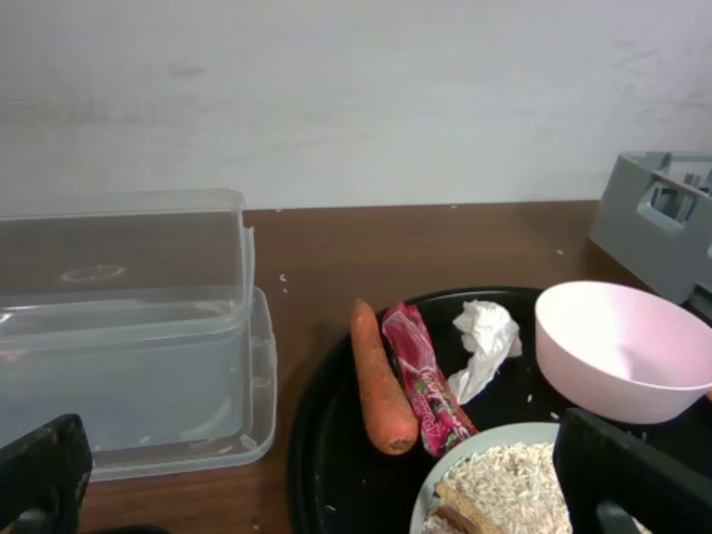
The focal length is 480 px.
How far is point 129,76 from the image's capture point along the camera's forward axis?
52.5 centimetres

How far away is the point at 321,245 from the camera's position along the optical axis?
21.69 inches

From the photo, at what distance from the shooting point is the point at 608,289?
393mm

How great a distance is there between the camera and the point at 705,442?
0.327 meters

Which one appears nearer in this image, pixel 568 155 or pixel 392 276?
pixel 392 276

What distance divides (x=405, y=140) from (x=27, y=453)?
0.594 m

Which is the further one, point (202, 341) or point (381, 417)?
point (381, 417)

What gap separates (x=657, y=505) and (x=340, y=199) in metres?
0.591

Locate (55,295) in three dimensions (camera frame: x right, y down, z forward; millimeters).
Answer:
(-264, 25, 405)

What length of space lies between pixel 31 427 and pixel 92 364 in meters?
0.059

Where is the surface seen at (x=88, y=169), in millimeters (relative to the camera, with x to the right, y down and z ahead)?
(-325, -118, 563)

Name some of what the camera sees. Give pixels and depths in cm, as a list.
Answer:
- carrot (378, 377): 31.9 cm

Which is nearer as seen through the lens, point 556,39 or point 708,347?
point 708,347

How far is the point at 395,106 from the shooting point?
1.969ft

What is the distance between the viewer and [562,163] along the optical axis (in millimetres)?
683

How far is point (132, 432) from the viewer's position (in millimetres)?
266

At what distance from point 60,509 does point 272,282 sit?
15.53 inches

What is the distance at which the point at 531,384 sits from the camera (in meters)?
0.362
